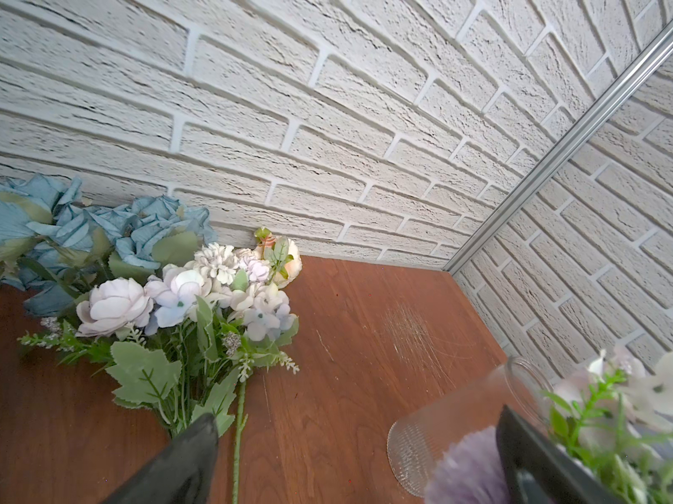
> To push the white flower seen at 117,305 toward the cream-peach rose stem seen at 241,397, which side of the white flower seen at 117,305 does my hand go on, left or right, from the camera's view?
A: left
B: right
A
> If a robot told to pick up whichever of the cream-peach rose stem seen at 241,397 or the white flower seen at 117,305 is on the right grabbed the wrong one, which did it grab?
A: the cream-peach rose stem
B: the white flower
B
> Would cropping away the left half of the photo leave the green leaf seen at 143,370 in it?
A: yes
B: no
B
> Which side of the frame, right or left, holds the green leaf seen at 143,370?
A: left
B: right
A
